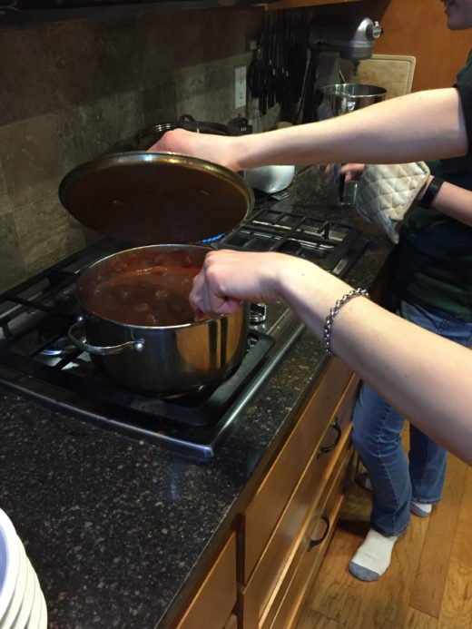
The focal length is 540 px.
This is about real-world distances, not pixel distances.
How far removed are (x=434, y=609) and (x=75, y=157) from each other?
1435 mm

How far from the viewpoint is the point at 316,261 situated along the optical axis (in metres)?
1.18

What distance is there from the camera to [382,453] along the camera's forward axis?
54.7 inches

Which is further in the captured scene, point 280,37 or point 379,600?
point 280,37

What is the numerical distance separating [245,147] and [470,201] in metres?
0.53

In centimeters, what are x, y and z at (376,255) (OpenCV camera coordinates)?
(33, -14, 126)

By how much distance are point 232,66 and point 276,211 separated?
1.57 feet

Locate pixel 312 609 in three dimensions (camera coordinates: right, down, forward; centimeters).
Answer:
(21, 79, 144)

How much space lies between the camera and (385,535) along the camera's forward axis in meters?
1.55

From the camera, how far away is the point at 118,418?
738mm

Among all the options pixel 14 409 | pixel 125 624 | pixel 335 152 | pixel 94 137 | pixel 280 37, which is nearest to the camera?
pixel 125 624

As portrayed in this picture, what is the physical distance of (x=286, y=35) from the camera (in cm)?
181

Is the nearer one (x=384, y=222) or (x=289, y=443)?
(x=289, y=443)

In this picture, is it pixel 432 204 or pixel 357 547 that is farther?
pixel 357 547

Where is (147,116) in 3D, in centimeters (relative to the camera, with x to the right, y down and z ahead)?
(-21, -47, 127)

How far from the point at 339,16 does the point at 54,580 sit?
1881 millimetres

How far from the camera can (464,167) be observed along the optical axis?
47.2 inches

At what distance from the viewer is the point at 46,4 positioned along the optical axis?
613mm

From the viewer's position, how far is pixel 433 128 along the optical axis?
2.91 ft

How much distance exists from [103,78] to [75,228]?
1.03ft

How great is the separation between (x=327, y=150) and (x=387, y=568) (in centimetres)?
121

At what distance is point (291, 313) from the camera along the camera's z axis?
991 millimetres

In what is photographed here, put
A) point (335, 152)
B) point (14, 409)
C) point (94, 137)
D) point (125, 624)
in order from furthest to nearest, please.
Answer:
point (94, 137) → point (335, 152) → point (14, 409) → point (125, 624)
